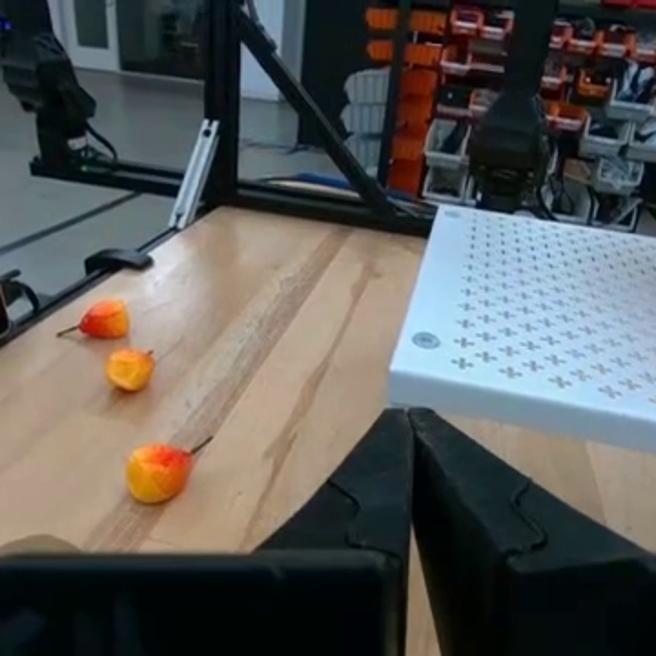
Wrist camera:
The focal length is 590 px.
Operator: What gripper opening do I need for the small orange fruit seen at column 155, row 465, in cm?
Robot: 3.1 cm
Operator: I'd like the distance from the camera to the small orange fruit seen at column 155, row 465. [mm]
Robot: 302 mm
